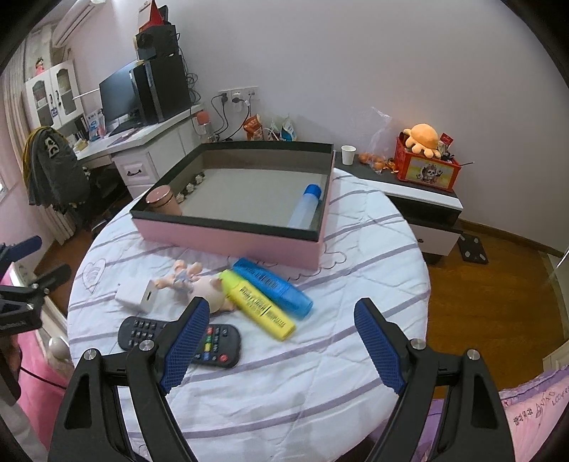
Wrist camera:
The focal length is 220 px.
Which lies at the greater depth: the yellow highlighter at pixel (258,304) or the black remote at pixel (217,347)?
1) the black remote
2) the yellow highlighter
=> 2) the yellow highlighter
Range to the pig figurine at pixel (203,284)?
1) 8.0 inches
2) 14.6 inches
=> 1) 8.0 inches
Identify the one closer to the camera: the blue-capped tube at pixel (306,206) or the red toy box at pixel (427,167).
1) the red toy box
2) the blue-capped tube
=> 2) the blue-capped tube
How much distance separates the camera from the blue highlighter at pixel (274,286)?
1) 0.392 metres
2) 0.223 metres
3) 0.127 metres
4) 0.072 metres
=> 2) 0.223 metres
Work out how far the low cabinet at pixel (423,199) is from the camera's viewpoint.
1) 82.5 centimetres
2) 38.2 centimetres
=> 1) 82.5 centimetres
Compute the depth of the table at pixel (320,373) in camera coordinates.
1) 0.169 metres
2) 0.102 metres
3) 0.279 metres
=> 1) 0.169 metres
